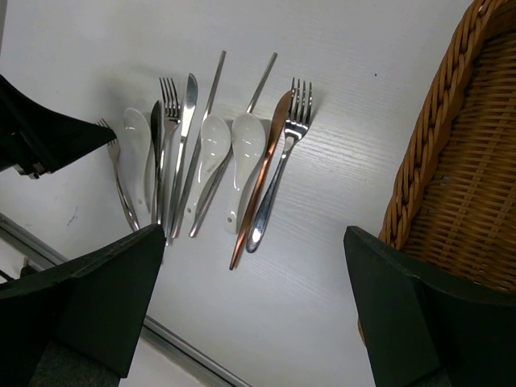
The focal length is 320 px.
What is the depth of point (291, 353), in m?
0.340
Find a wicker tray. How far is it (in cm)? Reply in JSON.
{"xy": [450, 214], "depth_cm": 26.5}
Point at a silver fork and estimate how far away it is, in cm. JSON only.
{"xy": [298, 120], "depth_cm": 32.4}
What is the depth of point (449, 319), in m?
0.064
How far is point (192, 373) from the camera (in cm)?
39.2
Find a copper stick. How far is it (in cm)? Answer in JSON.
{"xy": [282, 108], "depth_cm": 33.2}
